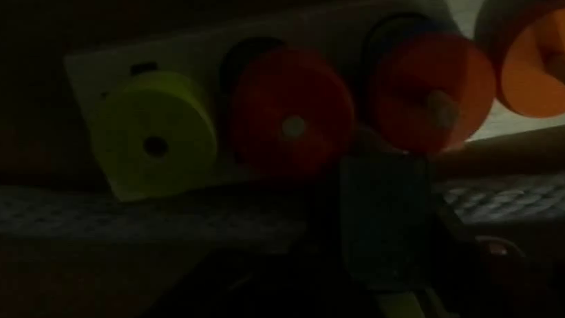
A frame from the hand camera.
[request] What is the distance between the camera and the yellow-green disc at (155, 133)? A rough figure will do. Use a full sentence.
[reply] The distance between the lens and the yellow-green disc at (155, 133) is 6 inches.
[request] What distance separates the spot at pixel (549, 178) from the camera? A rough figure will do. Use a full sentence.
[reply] Measured from the camera, the spot at pixel (549, 178) is 7 inches away.
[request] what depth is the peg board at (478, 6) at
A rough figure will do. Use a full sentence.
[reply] The depth of the peg board at (478, 6) is 6 inches.
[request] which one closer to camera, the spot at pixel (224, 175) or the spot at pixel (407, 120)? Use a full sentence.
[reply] From the camera's viewpoint, the closer of the spot at pixel (224, 175) and the spot at pixel (407, 120) is the spot at pixel (407, 120).
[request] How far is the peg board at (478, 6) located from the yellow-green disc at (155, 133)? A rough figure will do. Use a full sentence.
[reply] The actual distance between the peg board at (478, 6) and the yellow-green disc at (155, 133) is close to 4 inches.
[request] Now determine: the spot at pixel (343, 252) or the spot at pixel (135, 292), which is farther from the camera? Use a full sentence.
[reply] Between the spot at pixel (343, 252) and the spot at pixel (135, 292), the greater distance from the camera belongs to the spot at pixel (135, 292).
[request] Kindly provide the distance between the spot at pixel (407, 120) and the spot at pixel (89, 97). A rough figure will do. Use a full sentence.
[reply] The Euclidean distance from the spot at pixel (407, 120) to the spot at pixel (89, 97) measures 4 inches.
